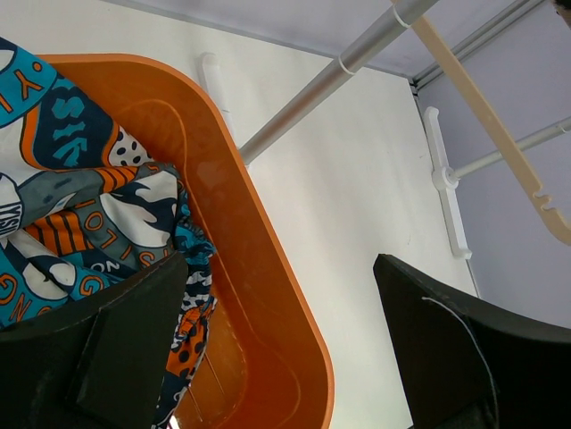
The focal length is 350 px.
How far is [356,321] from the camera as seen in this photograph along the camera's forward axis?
0.564 m

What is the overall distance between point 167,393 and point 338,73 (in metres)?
0.361

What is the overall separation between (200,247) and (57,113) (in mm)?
188

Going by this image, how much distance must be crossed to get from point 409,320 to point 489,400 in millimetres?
44

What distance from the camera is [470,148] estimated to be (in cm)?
83.5

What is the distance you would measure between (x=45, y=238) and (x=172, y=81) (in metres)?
0.181

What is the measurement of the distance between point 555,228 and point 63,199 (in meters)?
0.455

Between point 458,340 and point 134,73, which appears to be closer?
point 458,340

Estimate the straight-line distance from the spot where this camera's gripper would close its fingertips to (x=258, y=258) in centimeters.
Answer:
20.5

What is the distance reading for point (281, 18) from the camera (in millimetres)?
629

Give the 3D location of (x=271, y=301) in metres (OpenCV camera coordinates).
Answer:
(-0.015, 0.085, 0.355)

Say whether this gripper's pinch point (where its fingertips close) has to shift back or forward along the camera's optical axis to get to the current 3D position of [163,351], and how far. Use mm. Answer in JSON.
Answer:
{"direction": "back", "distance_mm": 27}

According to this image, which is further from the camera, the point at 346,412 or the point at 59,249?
the point at 346,412

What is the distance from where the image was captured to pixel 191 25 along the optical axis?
0.563 metres

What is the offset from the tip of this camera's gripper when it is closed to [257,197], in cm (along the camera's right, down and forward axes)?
(-2.6, -3.9, 18.4)

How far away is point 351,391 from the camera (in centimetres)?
52.0

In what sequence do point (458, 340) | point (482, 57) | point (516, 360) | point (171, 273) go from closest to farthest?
point (516, 360)
point (458, 340)
point (171, 273)
point (482, 57)

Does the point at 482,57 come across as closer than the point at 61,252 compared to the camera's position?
No

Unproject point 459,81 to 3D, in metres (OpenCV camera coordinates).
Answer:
(0.182, -0.144, 0.365)

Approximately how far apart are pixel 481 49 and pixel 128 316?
0.959 m

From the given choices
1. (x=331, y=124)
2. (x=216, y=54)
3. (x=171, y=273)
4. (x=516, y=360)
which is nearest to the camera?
(x=516, y=360)

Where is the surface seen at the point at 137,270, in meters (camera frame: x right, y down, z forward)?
(-0.151, 0.053, 0.350)

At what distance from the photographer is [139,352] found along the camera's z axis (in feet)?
0.333

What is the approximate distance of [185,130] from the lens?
372 mm

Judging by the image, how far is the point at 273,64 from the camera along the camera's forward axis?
63.7 centimetres

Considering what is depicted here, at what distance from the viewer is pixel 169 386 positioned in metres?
0.359

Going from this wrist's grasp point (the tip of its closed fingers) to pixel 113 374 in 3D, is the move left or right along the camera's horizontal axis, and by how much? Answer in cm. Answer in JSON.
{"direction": "left", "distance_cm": 4.2}
